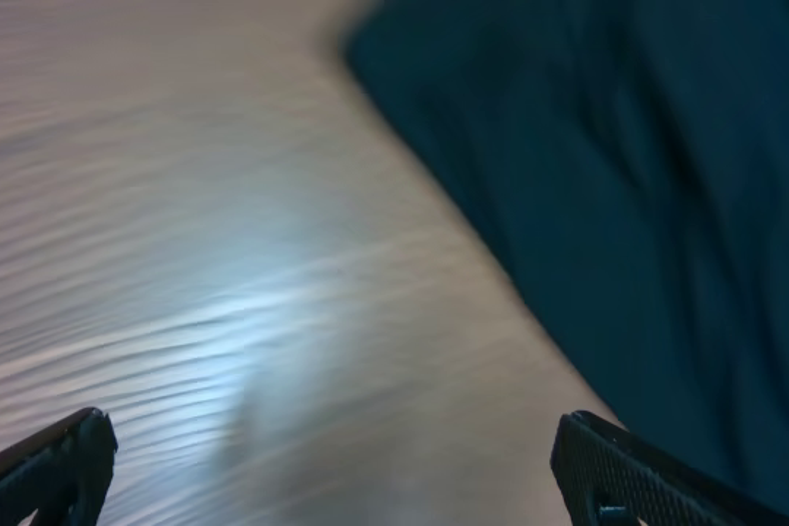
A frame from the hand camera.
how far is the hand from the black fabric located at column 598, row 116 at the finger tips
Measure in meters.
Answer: roughly 0.257 meters
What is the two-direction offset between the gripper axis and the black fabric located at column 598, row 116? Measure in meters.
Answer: right: 0.149 meters, then up: 0.035 meters
